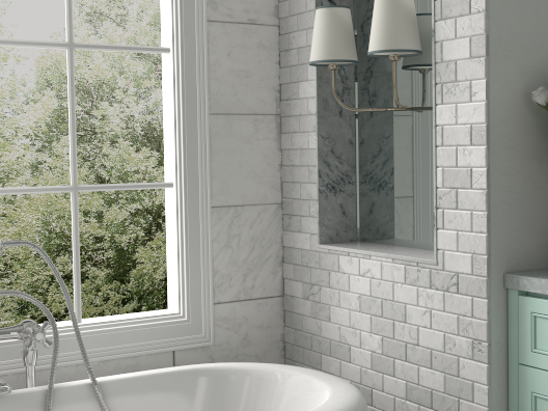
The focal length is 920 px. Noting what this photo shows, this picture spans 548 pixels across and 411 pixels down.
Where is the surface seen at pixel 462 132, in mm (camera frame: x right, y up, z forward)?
(587, 228, 2845)

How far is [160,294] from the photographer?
9102mm

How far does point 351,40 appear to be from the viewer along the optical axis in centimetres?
332

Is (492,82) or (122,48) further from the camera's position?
(122,48)

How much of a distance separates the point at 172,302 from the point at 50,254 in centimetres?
515

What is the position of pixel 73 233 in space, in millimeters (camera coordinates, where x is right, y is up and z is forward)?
(-735, -100, 3402)

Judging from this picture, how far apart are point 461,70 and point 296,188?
3.48 ft

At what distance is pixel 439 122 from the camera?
9.63 feet

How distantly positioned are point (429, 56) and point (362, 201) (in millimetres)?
673

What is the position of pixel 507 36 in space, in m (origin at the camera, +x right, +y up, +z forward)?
(0.71, 0.52, 2.78)

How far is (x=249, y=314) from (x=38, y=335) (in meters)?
0.98

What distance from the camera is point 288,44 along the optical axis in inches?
146

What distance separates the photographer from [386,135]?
11.4 feet

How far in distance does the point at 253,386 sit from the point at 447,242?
89cm

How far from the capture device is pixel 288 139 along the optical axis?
3748 mm

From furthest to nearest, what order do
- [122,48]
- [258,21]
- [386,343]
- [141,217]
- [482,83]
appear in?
[141,217], [258,21], [122,48], [386,343], [482,83]

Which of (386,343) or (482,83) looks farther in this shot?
(386,343)

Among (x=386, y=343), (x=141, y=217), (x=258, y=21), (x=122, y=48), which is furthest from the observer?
(x=141, y=217)

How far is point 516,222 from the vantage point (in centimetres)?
284

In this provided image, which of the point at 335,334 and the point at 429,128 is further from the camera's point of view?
the point at 335,334

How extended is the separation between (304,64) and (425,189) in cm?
73

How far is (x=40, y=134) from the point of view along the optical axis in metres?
8.44

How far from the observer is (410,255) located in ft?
10.3
